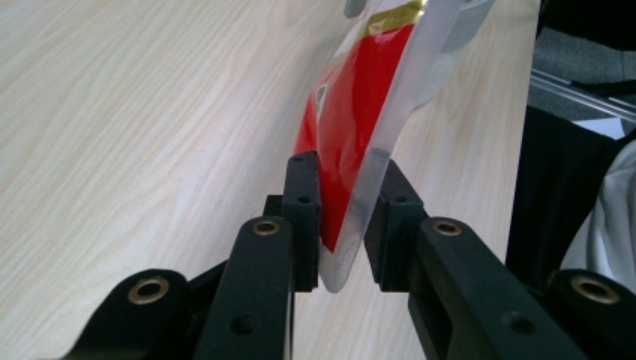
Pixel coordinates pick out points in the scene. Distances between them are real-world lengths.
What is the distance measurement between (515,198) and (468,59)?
6.20 inches

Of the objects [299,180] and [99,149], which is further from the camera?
[99,149]

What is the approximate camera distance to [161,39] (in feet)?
0.989

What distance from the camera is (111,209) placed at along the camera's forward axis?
225 millimetres

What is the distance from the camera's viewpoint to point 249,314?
53 millimetres

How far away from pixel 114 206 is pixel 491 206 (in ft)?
0.916

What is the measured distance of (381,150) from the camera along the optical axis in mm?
78

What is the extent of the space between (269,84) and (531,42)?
28.7 cm

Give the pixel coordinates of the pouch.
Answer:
(353,113)

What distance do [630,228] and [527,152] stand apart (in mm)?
124

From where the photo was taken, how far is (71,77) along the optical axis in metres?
0.273

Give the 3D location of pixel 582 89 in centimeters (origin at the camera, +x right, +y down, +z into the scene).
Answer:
(100.8, -34.7, 122.8)

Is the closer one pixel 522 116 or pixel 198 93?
pixel 198 93

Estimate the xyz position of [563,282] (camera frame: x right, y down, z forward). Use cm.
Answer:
(4.6, 1.9, 6.1)

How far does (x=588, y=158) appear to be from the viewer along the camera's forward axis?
364mm

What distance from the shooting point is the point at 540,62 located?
1.290 m

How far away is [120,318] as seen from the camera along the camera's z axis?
5.3 cm
